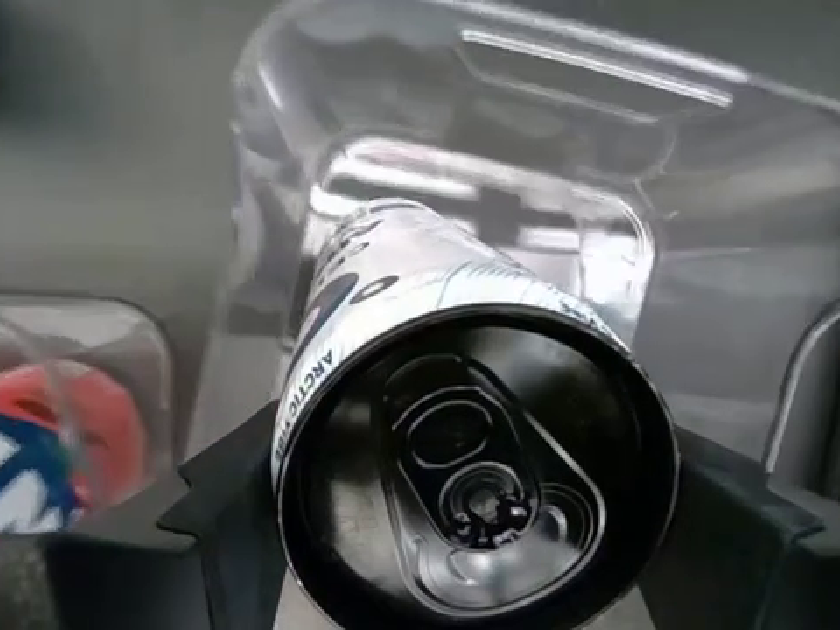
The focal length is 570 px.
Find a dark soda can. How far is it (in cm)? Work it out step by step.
Position in the image: (476, 447)
Edges: (279, 413), (667, 413)
Apparent size = 667 - 279 = 388 px
Real size ≈ 5.1 cm
Distance = focal length · real size / apparent size = 570 · 5.1 / 388 = 7.5 cm
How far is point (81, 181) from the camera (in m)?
0.23
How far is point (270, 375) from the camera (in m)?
0.24
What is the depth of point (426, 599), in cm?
7.3
